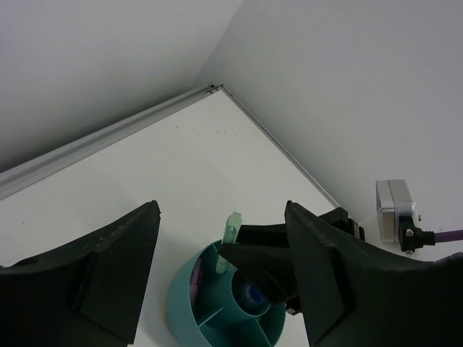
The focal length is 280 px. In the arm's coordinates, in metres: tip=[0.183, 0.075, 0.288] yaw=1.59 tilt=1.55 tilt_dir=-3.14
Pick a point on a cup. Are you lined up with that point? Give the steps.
Cup: at (181, 311)
Going straight down, the gripper lands at: (94, 317)
Error right in the image ≈ 0.087 m
Error up in the image ≈ 0.004 m
Image right, in the arm's axes = (cos(yaw), sin(yaw)) = (cos(1.59), sin(1.59)) = (-0.019, 1.000)
Image up, in the arm's axes = (-sin(yaw), cos(yaw)) = (-1.000, -0.019)
Move = error right · image right + error up · image up = 0.087 · (-0.019, 1.000) + 0.004 · (-1.000, -0.019) = (-0.006, 0.087) m
Goal = tip + move = (0.183, 0.075) + (-0.006, 0.087) = (0.177, 0.162) m
Distance to move = √((-0.006)² + 0.087²) = 0.087 m
Lined up (within 0.02 m)? 0.087 ≥ 0.02, so no
